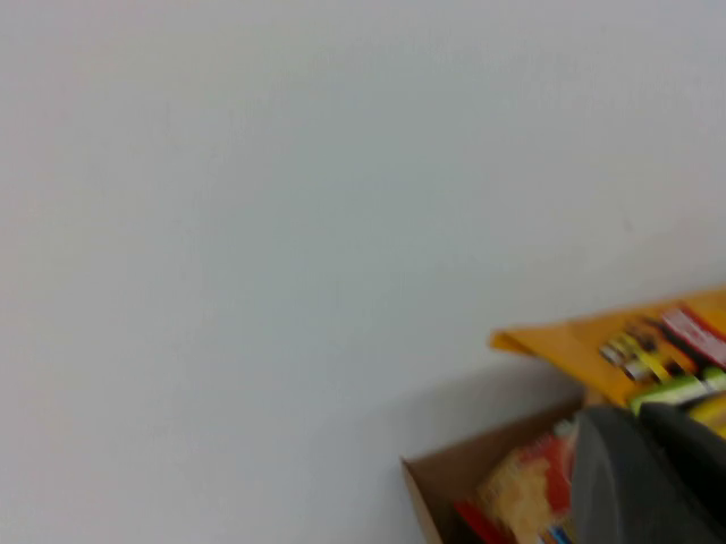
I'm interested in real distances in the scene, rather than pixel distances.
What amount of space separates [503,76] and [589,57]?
63mm

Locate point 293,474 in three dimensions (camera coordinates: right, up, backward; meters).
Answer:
(-0.047, -0.140, -0.496)

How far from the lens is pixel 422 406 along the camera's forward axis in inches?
19.96

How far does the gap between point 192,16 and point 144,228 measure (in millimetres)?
126

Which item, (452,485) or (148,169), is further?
(452,485)

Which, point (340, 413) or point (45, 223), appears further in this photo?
point (340, 413)

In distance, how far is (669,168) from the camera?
1.639 feet

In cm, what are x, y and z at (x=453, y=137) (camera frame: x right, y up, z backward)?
(6.2, 9.4, -44.9)

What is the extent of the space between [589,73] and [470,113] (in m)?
0.088

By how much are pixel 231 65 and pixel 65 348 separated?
7.90 inches

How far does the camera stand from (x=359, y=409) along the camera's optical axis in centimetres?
49.4

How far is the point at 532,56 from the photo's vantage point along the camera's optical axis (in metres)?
0.448

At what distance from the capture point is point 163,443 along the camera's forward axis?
462 mm

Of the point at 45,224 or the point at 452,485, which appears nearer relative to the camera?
the point at 45,224

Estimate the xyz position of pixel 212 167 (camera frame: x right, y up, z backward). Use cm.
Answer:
(-8.8, 6.9, -41.5)

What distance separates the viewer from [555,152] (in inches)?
18.59

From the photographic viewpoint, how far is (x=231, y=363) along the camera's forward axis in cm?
45.7

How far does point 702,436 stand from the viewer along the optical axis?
9.6 cm

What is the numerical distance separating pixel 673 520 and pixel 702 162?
1.621ft

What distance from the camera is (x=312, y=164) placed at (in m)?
0.430

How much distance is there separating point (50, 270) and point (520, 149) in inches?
12.14
